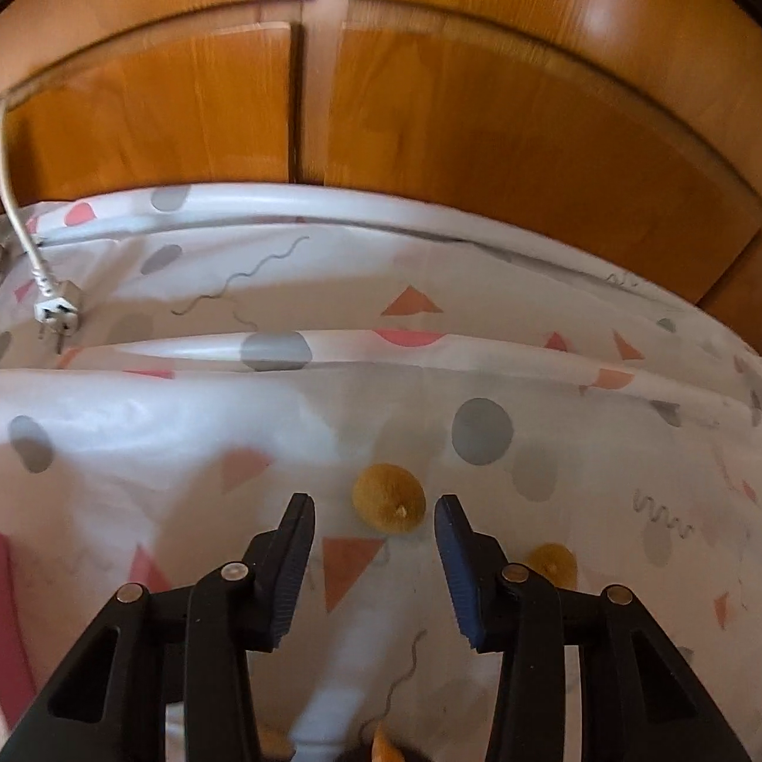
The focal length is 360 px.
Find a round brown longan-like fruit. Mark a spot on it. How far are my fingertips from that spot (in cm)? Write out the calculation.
Where the fingertips would meet: pixel (372, 502), depth ≈ 13.1 cm
Round brown longan-like fruit: pixel (387, 493), depth ≈ 12.8 cm
Forward = object depth − fingertip depth = 12.8 − 13.1 = -0.3 cm
Right of the fingertips ≈ 0.5 cm
Down from the fingertips ≈ -0.4 cm
Total distance = √(forward² + right² + down²) = √((-0.3)² + 0.5² + (-0.4)²) = 0.7 cm
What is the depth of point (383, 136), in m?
0.175
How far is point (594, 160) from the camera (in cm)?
16.1
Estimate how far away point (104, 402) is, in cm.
12.3
